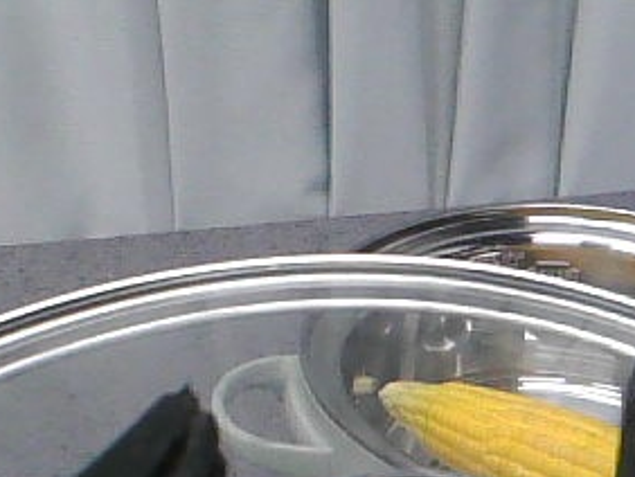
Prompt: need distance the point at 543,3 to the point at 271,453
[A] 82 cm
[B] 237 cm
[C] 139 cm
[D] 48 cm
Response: D

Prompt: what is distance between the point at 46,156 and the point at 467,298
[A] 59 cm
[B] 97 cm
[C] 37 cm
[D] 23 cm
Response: A

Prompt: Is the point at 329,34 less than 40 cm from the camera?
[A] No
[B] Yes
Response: A

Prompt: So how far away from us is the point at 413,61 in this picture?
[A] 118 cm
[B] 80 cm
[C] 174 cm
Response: B

